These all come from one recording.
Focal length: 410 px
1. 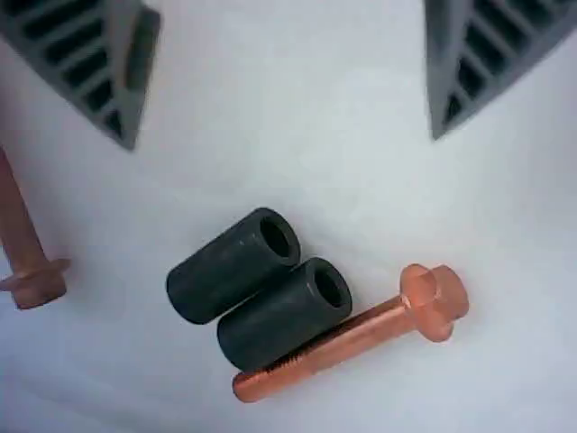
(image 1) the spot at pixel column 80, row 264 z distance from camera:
18.6 cm
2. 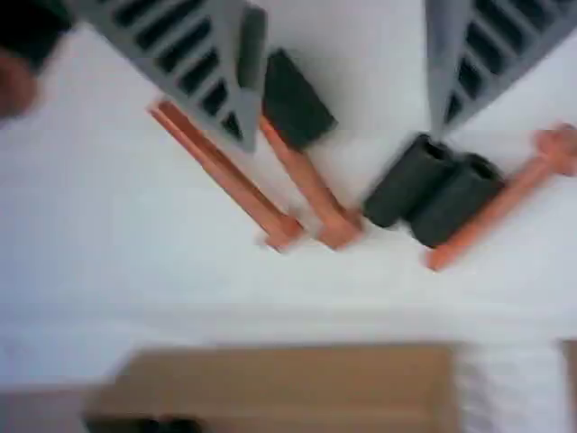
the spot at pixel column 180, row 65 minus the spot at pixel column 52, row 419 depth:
-15.6 cm
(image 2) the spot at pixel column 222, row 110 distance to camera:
8.4 cm
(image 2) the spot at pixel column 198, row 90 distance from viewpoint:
7.6 cm
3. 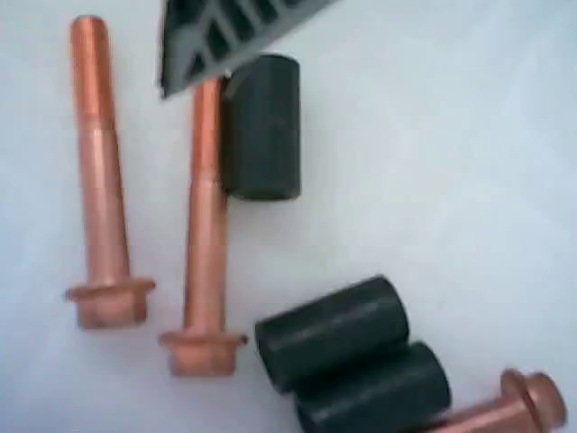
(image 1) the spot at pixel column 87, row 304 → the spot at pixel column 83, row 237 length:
3.0 cm
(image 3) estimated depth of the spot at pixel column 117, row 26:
22.8 cm
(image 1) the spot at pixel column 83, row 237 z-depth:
18.7 cm
